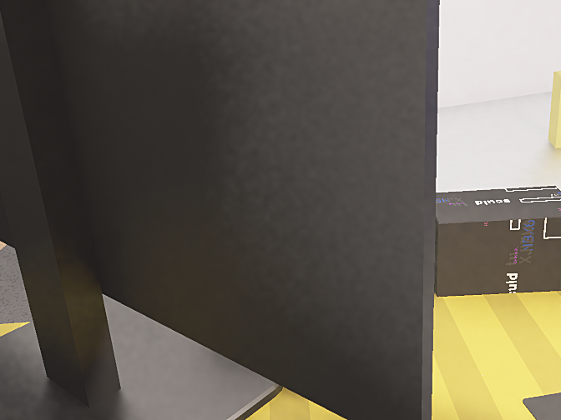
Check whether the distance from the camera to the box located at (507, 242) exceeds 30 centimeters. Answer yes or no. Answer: Yes.
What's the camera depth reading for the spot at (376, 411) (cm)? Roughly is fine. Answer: The depth is 28 centimeters.
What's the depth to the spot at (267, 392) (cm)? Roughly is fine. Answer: About 43 centimeters from the camera.
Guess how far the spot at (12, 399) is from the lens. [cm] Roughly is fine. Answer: It's about 44 centimeters away.
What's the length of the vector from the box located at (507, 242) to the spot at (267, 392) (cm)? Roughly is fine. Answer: Best guess: 23 centimeters.
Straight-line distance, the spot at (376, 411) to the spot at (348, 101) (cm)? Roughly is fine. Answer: Roughly 13 centimeters in a straight line.
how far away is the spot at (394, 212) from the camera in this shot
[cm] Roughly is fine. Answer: The camera is 24 centimeters from the spot at (394, 212).
